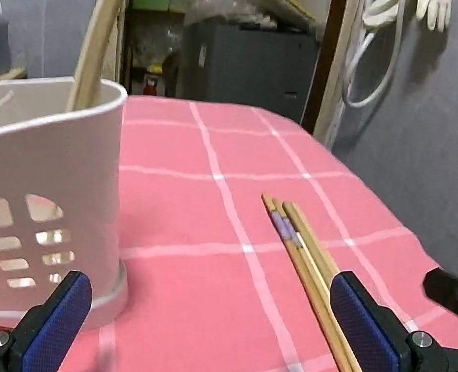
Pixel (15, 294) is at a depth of 117mm.
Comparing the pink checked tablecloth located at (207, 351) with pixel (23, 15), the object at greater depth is pixel (23, 15).
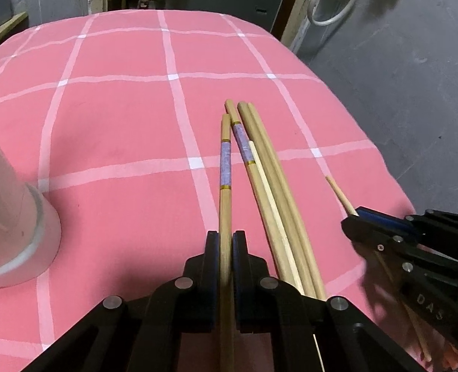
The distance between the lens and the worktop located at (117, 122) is 149mm.
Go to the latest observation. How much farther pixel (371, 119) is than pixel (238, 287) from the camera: 562mm.
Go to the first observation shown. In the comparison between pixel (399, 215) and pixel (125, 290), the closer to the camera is pixel (125, 290).
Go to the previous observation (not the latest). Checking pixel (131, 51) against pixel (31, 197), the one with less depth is pixel (31, 197).
